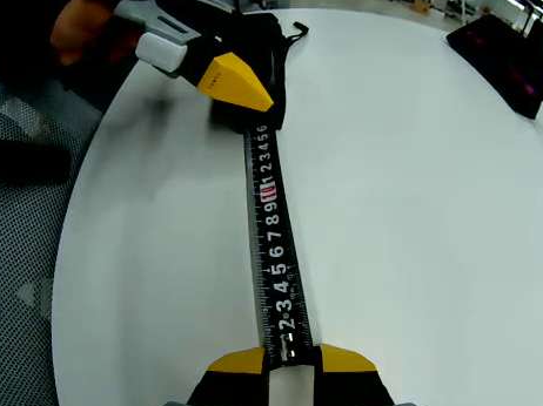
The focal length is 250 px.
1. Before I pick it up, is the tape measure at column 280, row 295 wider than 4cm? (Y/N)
N
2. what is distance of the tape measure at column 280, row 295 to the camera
~11.7cm
